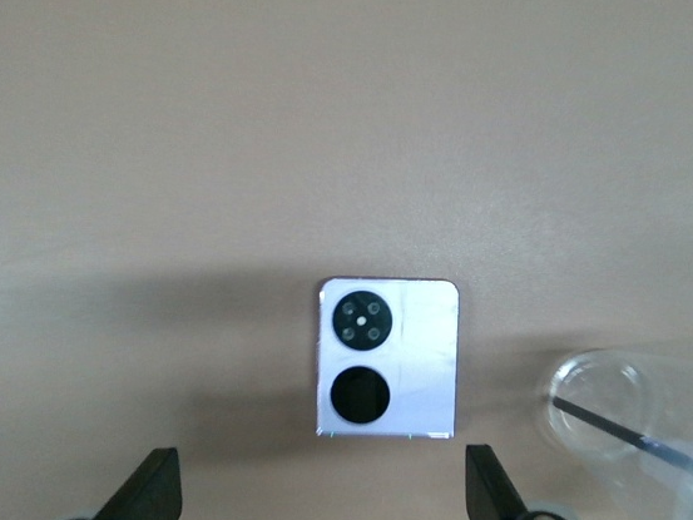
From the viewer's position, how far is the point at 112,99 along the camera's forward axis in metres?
0.283

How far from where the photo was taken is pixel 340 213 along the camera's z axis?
28.0cm

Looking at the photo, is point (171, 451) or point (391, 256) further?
point (391, 256)

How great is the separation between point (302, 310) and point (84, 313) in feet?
0.411

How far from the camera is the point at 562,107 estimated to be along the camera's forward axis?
281 millimetres

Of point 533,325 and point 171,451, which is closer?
point 171,451

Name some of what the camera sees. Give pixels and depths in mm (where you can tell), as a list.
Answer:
- phone (389, 360): 268 mm
- clear plastic cup (653, 415)

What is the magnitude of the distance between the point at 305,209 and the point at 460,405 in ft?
0.473

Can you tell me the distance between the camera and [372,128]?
0.925 feet

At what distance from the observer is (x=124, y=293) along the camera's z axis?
0.915 feet

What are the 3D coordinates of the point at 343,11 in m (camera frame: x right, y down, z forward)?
(-0.001, -0.143, 0.284)

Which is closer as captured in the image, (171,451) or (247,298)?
(171,451)

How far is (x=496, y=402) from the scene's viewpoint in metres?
0.276

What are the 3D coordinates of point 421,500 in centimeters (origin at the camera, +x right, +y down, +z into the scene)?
(4.3, 13.9, 27.4)

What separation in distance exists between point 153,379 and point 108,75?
177mm

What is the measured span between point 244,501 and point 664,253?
283mm

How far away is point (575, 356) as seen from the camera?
276 millimetres

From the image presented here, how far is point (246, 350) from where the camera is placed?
0.278m
